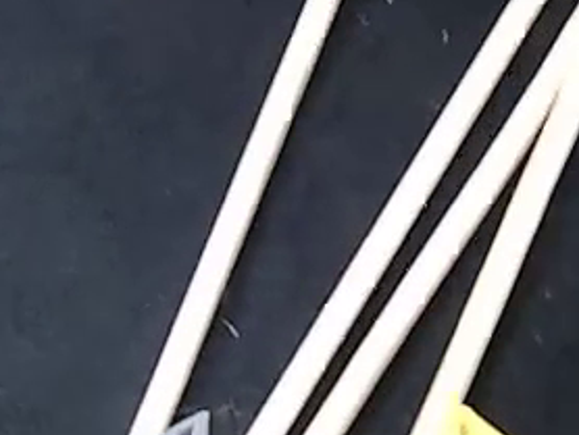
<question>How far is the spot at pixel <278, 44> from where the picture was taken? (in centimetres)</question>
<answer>19.2 centimetres</answer>
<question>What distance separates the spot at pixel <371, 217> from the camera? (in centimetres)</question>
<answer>17.5 centimetres</answer>
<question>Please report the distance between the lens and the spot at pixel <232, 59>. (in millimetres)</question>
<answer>193 millimetres</answer>
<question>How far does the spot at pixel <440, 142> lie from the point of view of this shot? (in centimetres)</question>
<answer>17.6 centimetres</answer>
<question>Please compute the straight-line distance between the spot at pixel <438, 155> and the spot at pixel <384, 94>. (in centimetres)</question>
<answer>1.7 centimetres</answer>
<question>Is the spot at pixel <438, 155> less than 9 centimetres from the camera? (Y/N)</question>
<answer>N</answer>
